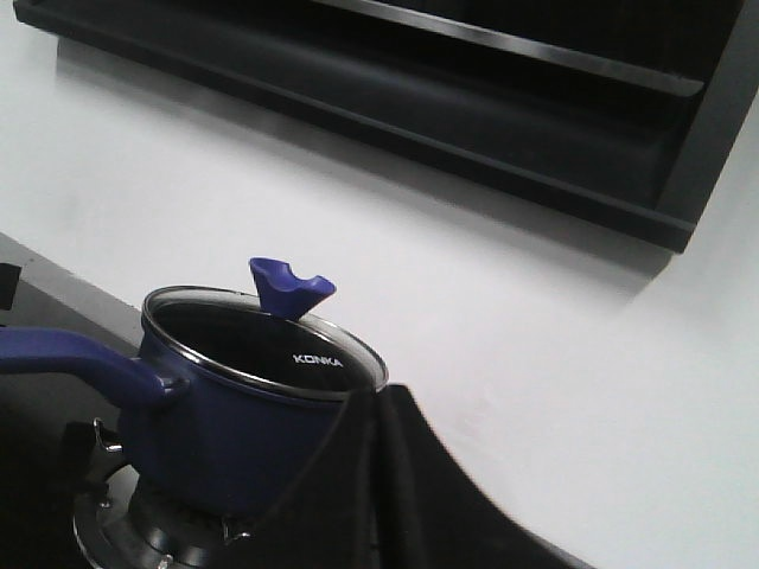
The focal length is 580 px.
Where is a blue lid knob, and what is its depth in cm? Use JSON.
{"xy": [288, 296], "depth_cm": 38.5}
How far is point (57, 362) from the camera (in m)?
0.271
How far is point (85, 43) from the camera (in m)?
0.774
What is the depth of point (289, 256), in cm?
69.3
